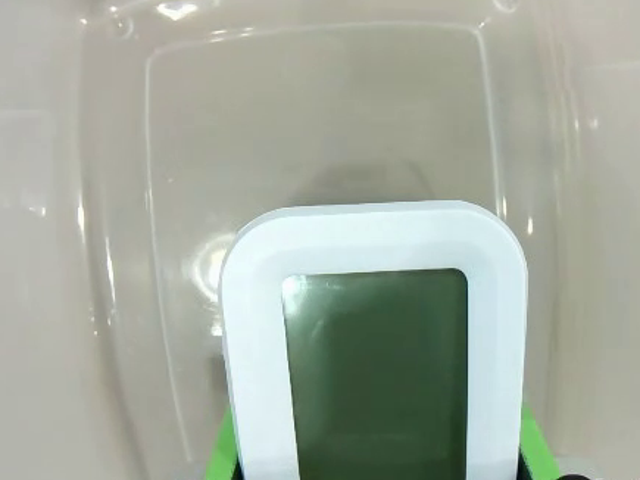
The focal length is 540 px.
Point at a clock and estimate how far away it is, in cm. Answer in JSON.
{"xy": [374, 389], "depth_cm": 10.9}
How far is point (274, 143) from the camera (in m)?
0.168
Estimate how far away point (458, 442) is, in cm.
11.0
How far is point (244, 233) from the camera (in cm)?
10.4
